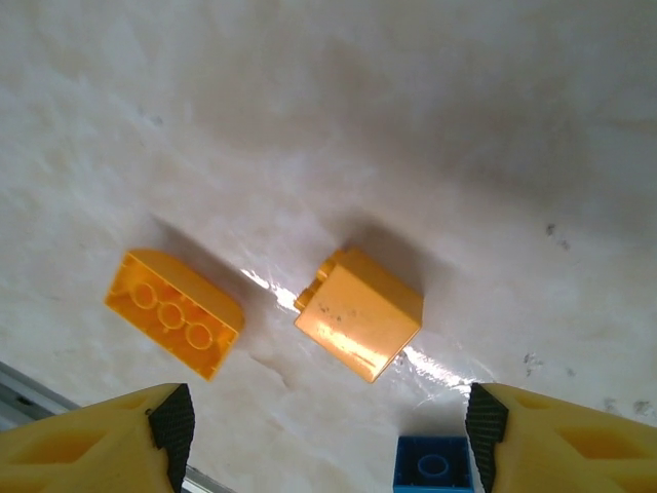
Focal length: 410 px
**Question:** Reading across the image the way English is read, which one comes earlier, the blue brick near x=433, y=467 or the upturned orange brick near x=176, y=313? Format: JSON
**Answer:** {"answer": "the upturned orange brick"}

**Question:** On a slide of this picture viewed from its reverse side, which way from the upturned orange brick near x=176, y=313 is the blue brick near x=433, y=467, right or left? Format: JSON
**Answer:** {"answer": "left"}

**Question:** When a scanner sweeps this picture from top to bottom, does it reach the blue brick near x=433, y=467 earlier than the upturned orange brick near x=176, y=313? Format: JSON
**Answer:** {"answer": "no"}

